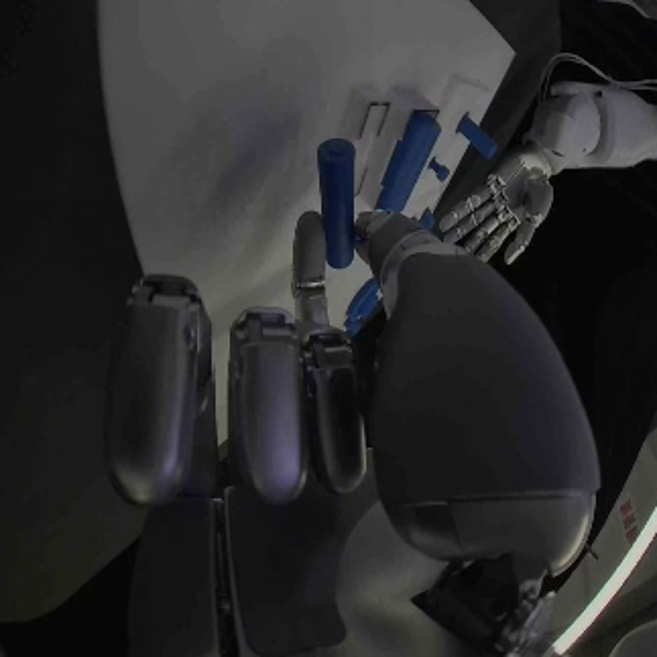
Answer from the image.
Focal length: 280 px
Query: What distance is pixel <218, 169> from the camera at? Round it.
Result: Roughly 0.11 meters from the viewpoint.
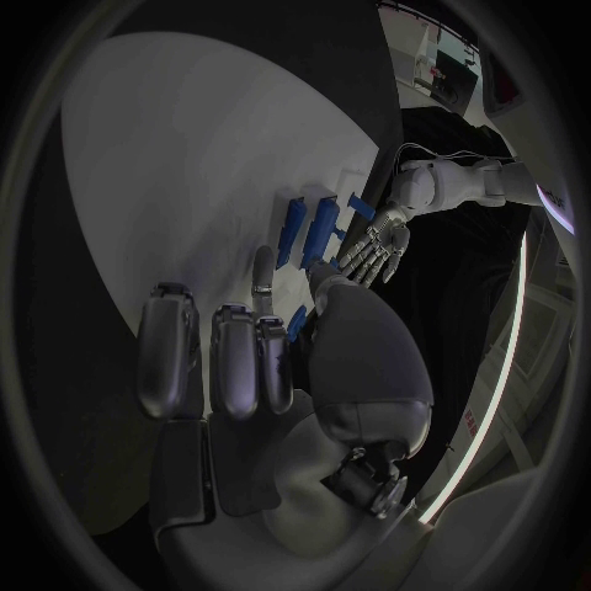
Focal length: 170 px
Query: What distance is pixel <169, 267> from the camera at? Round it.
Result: Roughly 0.08 meters from the viewpoint.
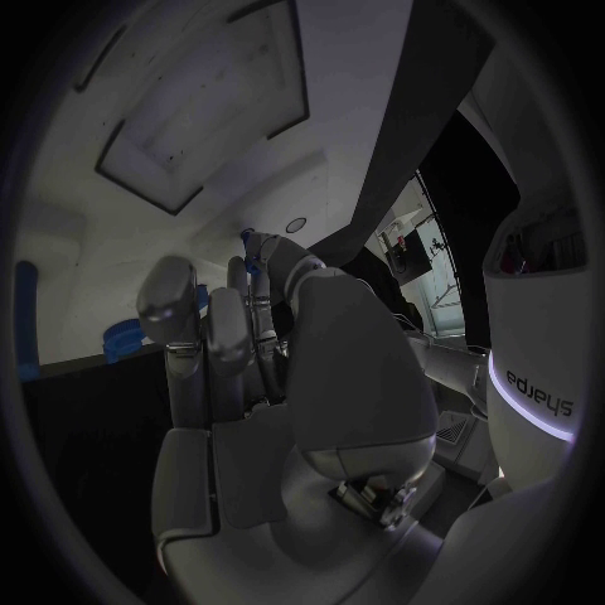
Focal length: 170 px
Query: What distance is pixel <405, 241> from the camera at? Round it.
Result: Roughly 1.38 meters from the viewpoint.
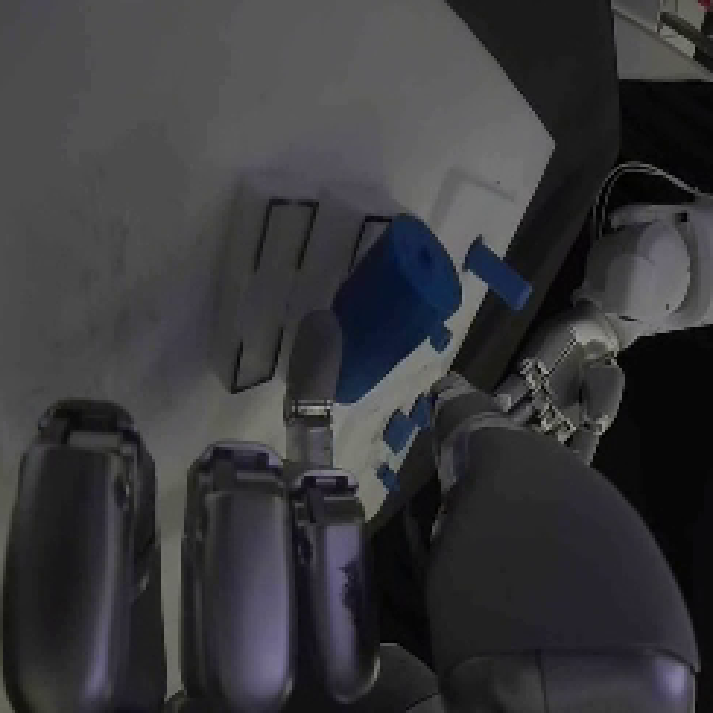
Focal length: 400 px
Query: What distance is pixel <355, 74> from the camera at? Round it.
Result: Roughly 0.11 meters from the viewpoint.
